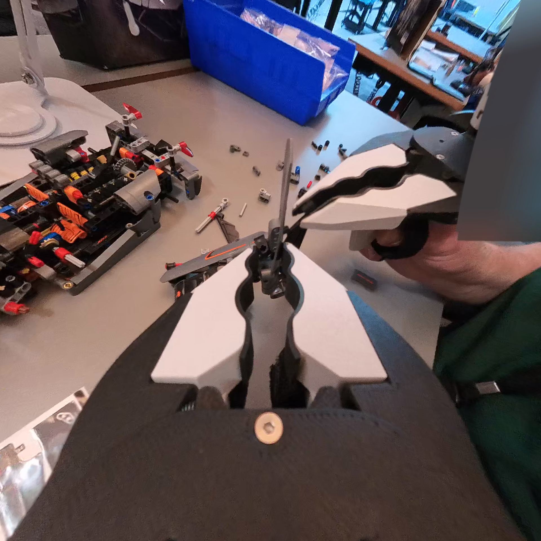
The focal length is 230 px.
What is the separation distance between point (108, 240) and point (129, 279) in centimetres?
4.2

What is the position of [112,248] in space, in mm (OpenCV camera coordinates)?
(-143, -20, 206)

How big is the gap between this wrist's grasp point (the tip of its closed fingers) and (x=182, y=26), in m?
0.552

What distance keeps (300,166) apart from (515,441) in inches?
15.27

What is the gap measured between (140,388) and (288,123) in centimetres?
50.4

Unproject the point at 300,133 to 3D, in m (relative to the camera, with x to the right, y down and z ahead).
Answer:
(0.058, -0.264, 0.436)

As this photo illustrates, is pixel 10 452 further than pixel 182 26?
No

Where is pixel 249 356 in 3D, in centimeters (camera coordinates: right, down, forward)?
(-0.7, 2.9, 7.6)

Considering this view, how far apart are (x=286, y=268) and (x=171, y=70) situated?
527mm

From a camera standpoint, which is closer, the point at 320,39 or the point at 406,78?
the point at 320,39

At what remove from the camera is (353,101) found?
1.947 feet

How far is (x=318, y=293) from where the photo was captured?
0.093 meters

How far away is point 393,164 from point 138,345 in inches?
7.34

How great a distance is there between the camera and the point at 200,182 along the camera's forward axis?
27.4 centimetres

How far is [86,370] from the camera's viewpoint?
0.548 feet

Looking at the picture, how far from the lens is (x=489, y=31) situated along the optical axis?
349.6 cm

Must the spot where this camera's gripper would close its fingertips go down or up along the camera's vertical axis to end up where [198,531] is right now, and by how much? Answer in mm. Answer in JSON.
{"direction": "down", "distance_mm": 58}

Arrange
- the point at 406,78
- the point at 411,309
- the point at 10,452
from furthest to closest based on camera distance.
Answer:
the point at 406,78
the point at 411,309
the point at 10,452

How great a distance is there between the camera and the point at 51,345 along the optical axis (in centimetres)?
16.9

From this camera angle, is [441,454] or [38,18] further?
[38,18]

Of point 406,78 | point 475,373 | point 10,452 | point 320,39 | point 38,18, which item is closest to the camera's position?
point 10,452

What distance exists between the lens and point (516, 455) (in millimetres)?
163

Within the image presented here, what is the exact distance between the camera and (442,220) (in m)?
0.144

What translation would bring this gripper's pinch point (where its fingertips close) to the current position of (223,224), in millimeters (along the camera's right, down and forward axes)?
(-55, -39, 115)

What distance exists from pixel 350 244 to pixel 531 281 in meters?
0.198

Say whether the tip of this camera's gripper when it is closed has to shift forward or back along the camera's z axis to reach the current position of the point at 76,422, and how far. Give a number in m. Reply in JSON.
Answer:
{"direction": "back", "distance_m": 0.098}

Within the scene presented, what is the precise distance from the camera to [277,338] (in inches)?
8.54
